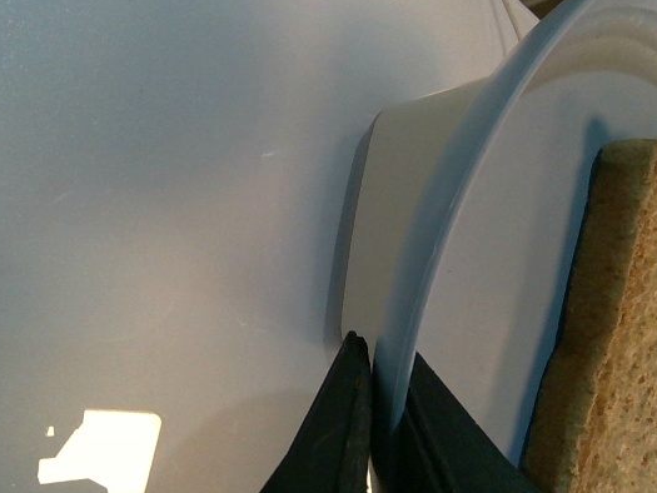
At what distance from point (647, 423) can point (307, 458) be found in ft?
0.38

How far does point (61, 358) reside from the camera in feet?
1.05

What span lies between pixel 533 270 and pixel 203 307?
0.29 meters

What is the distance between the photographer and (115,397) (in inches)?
13.39

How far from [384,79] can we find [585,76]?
1.240ft

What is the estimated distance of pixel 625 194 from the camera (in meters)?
0.14

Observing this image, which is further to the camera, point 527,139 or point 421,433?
point 527,139

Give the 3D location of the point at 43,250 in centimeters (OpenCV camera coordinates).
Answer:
(-18.1, 0.3, 31.5)

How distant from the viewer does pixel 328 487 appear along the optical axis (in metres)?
0.06

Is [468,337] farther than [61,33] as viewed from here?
No

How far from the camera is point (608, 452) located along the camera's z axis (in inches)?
5.20

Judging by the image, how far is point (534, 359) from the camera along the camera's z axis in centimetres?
13.5

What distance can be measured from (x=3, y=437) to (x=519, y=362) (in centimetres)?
31.2

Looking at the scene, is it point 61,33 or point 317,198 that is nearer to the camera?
point 61,33

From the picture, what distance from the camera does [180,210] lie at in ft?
1.21

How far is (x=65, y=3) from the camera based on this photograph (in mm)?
325

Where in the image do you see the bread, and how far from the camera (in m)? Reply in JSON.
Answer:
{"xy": [642, 360], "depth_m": 0.135}

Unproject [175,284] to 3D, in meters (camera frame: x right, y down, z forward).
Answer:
(-0.112, 0.028, 0.366)
